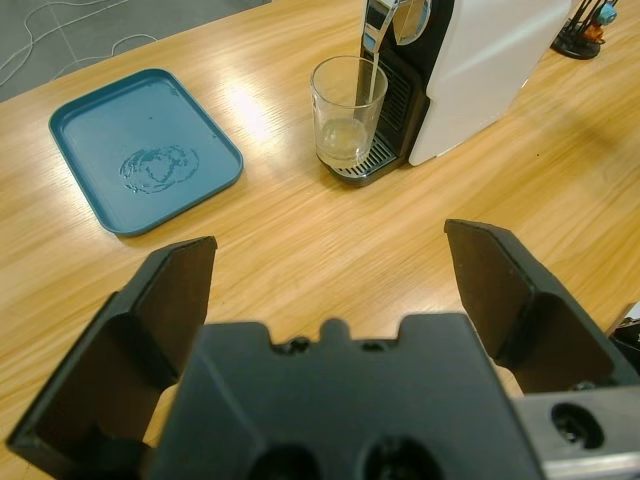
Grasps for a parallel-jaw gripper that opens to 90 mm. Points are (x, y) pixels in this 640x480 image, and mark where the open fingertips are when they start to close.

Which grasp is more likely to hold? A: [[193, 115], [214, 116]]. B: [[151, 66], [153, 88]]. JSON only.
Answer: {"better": "B", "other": "slips"}

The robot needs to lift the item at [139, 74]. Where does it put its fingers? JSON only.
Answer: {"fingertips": [[194, 120], [213, 111]]}

